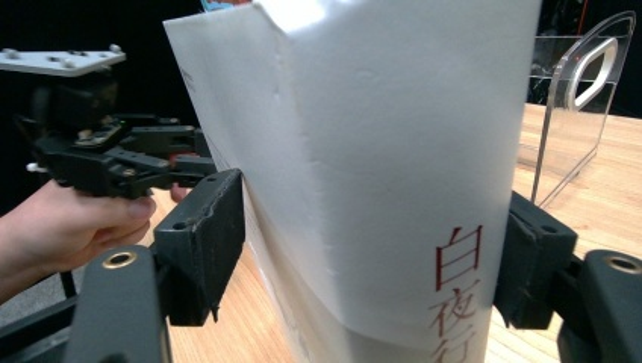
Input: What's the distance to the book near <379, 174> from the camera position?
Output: 5.0 centimeters
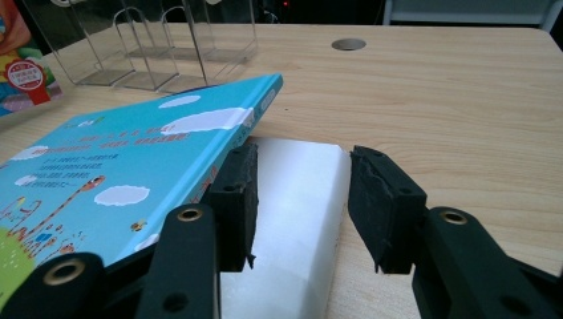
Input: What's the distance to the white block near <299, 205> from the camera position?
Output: 16.1 centimeters
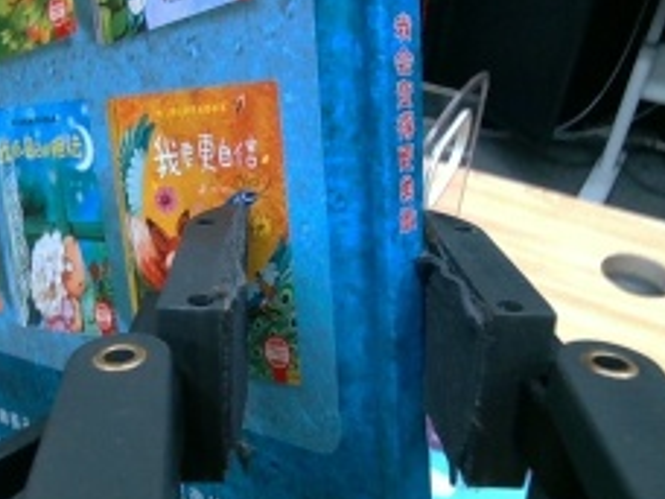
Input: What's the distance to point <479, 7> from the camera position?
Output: 188.3 centimeters
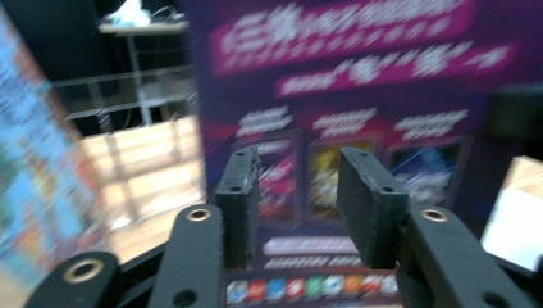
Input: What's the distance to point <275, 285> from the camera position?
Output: 19.7 centimeters
